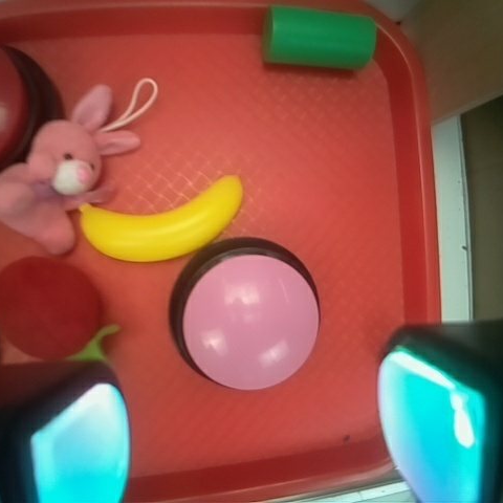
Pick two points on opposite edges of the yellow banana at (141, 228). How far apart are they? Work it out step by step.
Actual span ~ 7.8 cm
Opposite edges: (87, 239), (238, 209)
Apparent span = sqrt((238 - 87)**2 + (239 - 209)**2) = 154 px
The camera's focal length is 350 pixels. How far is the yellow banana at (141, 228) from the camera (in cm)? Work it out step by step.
Distance from the camera = focal length * actual span / apparent span = 350 * 7.8 / 154 = 17.7 cm
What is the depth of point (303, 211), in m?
0.204
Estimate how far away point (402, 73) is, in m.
0.202
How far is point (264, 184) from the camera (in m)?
0.199
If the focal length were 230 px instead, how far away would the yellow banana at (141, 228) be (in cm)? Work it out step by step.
Distance from the camera = focal length * actual span / apparent span = 230 * 7.8 / 154 = 11.6 cm
